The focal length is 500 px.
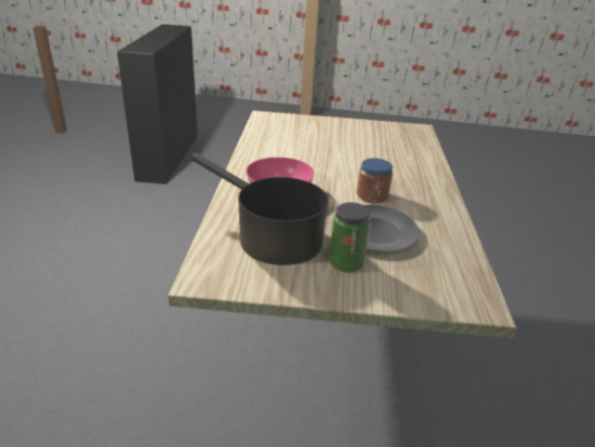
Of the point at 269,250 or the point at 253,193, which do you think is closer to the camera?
the point at 269,250

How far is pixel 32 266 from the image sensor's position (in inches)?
91.43

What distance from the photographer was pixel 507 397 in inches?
72.03

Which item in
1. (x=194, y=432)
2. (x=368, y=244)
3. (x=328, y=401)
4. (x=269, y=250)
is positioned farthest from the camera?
(x=328, y=401)

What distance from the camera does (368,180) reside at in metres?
1.30

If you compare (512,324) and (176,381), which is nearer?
(512,324)

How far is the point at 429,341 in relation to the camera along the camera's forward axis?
2.05 m

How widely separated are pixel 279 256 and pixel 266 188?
0.652 feet

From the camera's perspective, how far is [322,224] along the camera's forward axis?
1.08m

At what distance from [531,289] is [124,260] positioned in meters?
1.96

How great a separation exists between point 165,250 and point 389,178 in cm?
151.1

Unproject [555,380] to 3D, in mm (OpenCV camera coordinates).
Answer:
(990, 601, 1909)

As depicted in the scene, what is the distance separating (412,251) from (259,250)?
356mm

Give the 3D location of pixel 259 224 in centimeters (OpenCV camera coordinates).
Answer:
(-7.8, 0.3, 103.7)

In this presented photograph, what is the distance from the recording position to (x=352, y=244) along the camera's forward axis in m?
1.03

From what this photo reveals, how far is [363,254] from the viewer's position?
1.06 m

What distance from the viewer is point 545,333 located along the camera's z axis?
212.4cm
